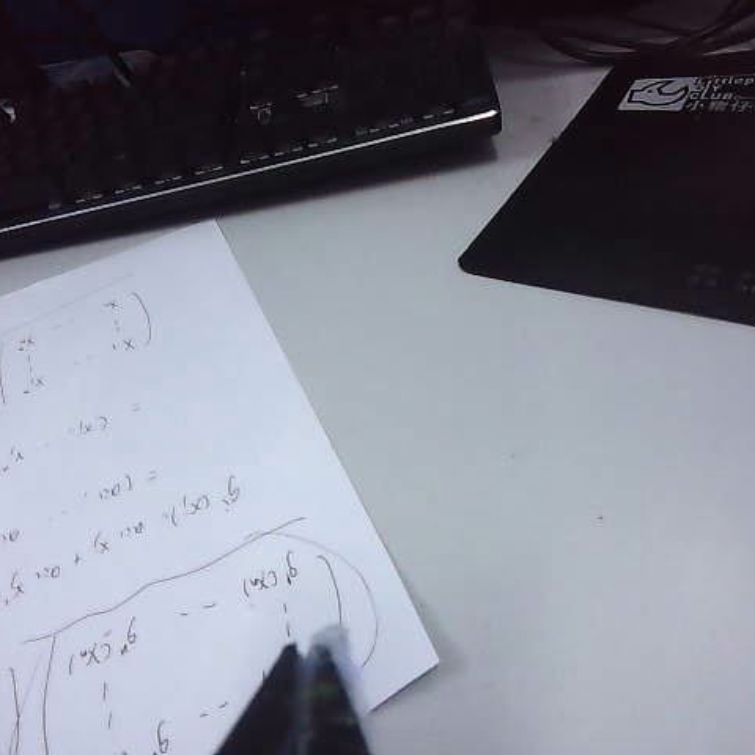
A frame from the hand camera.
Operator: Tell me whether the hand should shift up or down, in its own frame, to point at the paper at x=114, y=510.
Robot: down
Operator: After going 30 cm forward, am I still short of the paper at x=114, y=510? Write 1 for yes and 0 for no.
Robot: 0
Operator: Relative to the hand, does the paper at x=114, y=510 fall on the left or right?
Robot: left
